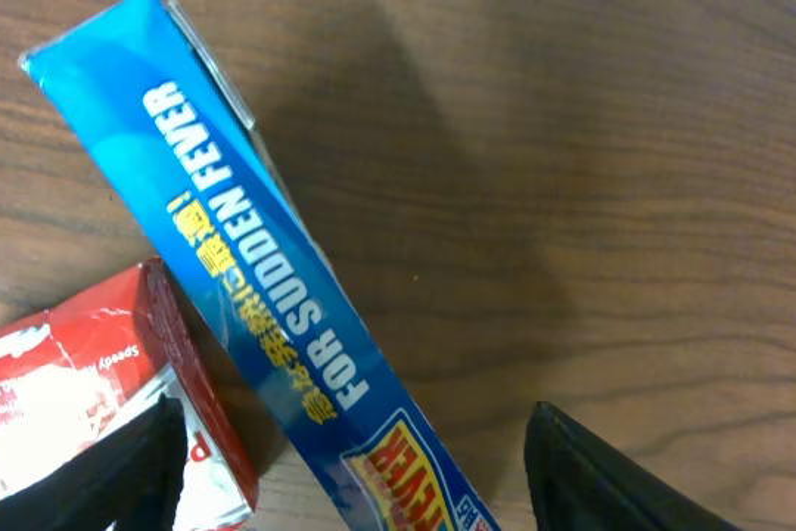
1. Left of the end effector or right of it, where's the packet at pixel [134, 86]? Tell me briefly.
Left, judging by the image.
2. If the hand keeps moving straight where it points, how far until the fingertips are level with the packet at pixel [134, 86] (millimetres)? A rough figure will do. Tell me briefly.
Around 8 mm to go.
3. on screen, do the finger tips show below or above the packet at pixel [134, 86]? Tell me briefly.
In the photo, the finger tips are below the packet at pixel [134, 86].
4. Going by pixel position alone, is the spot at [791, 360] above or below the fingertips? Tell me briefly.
In the picture, the spot at [791, 360] is above the fingertips.
